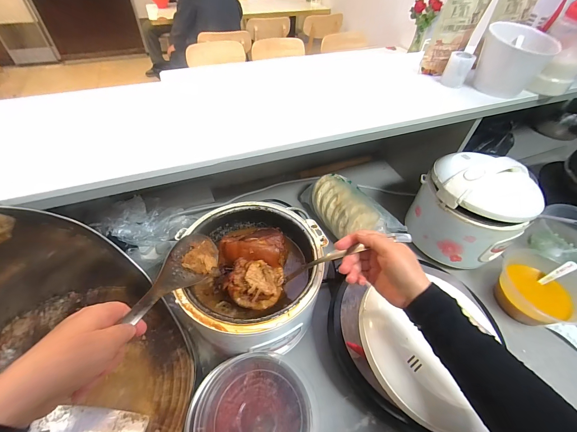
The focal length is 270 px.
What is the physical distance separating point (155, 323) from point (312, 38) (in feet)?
8.73

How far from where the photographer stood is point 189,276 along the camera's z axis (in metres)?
0.44

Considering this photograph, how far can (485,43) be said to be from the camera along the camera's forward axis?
58.5 cm

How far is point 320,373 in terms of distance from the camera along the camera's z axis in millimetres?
526

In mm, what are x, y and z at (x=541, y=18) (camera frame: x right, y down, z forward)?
(642, -501, 696)

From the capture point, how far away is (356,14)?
7.224 ft

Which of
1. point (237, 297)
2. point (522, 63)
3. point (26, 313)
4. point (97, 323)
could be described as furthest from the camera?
point (522, 63)

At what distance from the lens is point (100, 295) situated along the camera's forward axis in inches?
20.19

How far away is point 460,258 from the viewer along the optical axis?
0.64 meters

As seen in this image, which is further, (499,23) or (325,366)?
(499,23)

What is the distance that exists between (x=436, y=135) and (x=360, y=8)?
2.03 meters

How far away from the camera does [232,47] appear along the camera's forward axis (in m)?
1.89

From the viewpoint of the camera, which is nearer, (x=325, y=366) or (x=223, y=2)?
(x=325, y=366)

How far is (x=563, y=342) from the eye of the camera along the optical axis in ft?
1.95

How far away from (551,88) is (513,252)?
39.8 cm

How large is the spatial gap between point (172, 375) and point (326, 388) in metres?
0.27

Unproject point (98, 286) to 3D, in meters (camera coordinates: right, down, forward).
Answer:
(-0.364, 0.135, 0.525)

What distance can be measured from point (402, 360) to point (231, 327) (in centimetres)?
24.8

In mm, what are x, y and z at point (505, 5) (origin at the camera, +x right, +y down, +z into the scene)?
(461, -448, 583)

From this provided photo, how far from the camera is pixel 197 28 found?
2041 mm

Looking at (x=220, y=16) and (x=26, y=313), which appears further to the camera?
(x=220, y=16)

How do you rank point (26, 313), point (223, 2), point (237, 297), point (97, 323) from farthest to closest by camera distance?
point (223, 2) → point (26, 313) → point (237, 297) → point (97, 323)

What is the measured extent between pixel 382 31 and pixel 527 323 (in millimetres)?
2093
